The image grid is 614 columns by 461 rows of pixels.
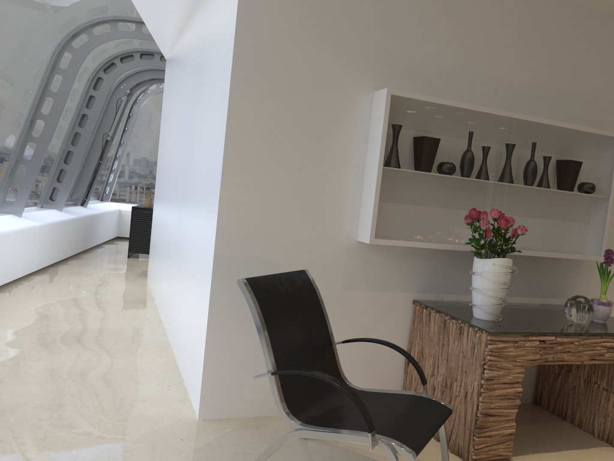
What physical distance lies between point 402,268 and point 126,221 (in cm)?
885

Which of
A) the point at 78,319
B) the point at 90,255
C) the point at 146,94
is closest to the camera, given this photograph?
the point at 78,319

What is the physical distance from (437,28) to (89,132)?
20.2ft

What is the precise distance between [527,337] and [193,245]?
220cm

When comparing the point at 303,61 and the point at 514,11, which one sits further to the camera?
the point at 514,11

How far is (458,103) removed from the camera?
3296 millimetres

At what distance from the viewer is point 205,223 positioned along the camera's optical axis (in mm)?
3331

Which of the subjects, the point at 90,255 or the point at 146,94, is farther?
the point at 146,94

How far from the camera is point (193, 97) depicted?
428 cm

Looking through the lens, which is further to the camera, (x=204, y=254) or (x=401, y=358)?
(x=401, y=358)

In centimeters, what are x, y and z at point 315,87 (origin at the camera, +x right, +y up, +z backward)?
(5, 84, -314)

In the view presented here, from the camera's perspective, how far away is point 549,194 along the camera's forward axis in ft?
11.9

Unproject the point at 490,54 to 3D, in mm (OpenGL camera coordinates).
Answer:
(1224, 1172, -3541)

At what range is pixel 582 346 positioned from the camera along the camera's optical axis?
3.04 metres

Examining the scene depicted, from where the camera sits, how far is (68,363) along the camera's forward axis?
3.77 m

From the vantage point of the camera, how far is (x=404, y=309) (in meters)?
3.51

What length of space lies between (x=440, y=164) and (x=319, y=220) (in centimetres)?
83

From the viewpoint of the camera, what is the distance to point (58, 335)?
14.3ft

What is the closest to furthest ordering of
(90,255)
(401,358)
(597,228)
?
1. (401,358)
2. (597,228)
3. (90,255)

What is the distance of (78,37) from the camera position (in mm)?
6621

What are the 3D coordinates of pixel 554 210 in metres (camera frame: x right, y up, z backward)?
(1.70, 0.13, -3.65)

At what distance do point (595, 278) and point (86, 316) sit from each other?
4.42m

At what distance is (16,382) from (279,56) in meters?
2.59
